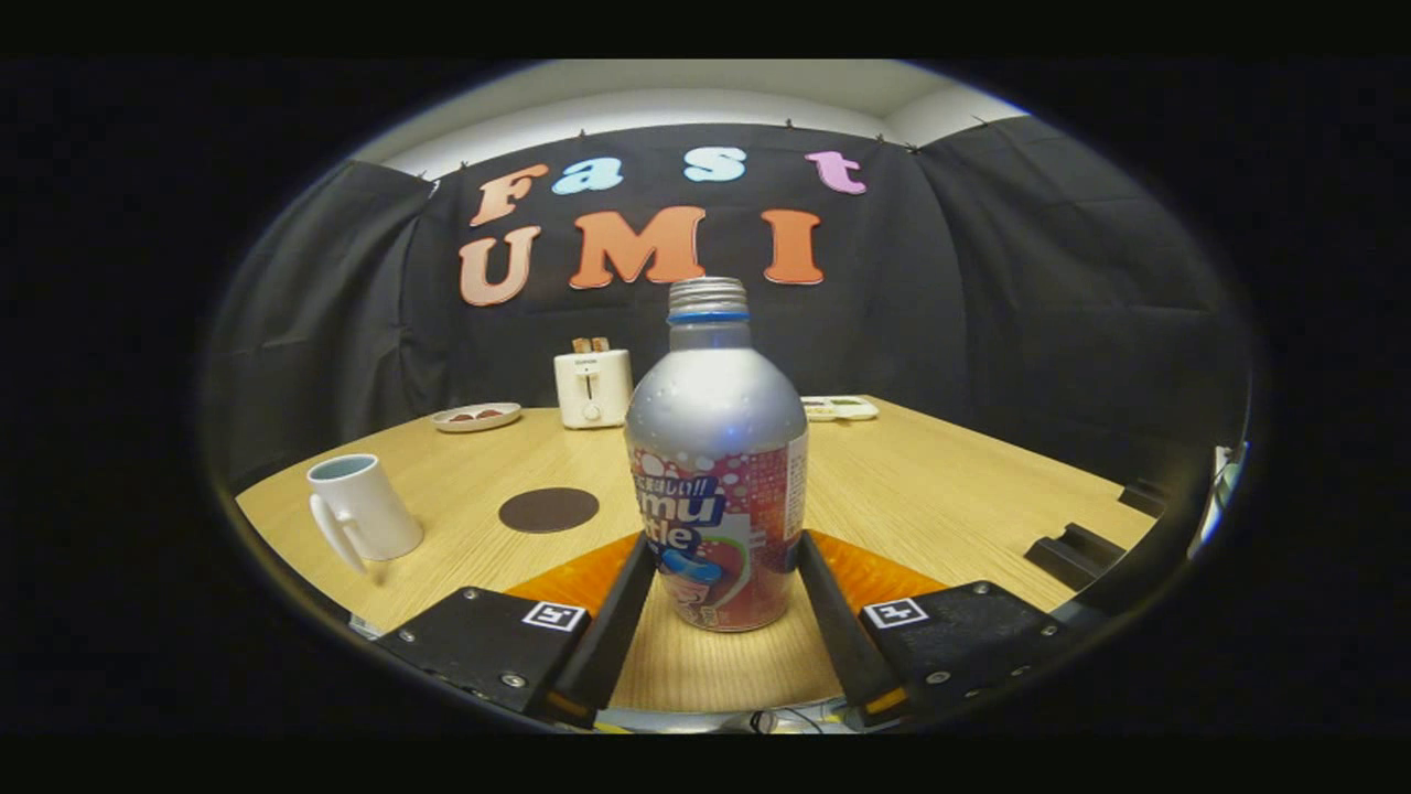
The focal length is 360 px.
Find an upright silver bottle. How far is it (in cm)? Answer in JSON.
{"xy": [715, 463], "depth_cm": 10.6}
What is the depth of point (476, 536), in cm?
24.9
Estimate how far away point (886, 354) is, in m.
0.886
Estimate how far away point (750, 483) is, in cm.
10.9
